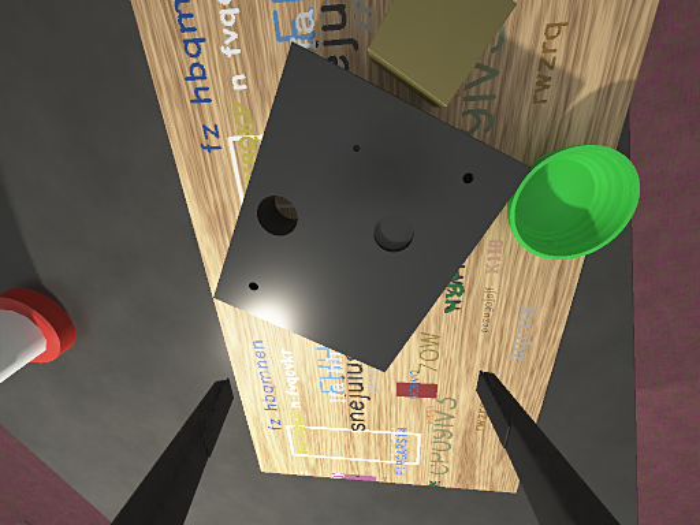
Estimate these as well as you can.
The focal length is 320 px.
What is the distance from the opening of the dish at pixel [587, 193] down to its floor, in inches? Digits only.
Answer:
1.1
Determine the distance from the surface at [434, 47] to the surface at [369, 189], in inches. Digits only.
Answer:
3.4
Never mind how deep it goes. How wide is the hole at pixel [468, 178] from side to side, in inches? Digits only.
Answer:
0.3
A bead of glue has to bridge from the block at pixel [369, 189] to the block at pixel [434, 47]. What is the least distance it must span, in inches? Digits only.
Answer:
0.3
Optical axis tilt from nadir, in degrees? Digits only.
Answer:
26
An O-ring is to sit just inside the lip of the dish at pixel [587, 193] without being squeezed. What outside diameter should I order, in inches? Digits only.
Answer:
2.9
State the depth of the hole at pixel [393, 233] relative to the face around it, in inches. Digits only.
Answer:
0.2
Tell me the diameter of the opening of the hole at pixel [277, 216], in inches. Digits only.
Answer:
1.2
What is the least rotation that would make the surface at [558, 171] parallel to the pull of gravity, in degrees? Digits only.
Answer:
90
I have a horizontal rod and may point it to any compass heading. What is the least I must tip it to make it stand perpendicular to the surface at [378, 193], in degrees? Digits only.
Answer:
90
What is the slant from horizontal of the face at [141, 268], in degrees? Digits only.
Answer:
0
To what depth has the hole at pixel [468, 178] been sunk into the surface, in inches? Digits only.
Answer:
0.5
